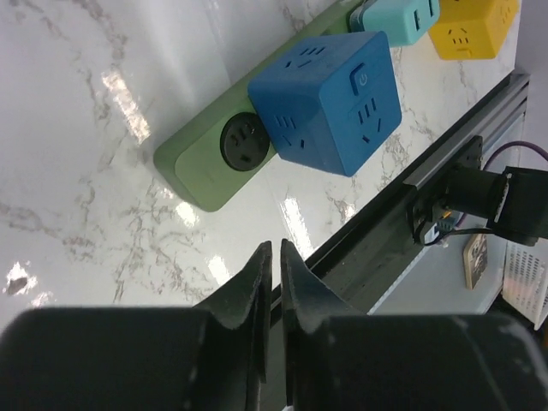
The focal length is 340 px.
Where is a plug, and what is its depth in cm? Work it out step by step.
Position in the image: (406, 20)
Endpoints: (350, 23), (433, 23)
Apparent size = 433 - 350 = 83 px
Actual size: about 5.5 cm
Distance from the camera = focal length * actual size / apparent size = 340 * 5.5 / 83 = 22.5 cm
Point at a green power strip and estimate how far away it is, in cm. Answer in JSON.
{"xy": [189, 160], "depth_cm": 19.0}
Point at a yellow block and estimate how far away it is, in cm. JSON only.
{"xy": [471, 29], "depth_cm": 32.7}
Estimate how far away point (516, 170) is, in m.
0.392
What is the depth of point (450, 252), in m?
0.574
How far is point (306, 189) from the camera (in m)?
0.302
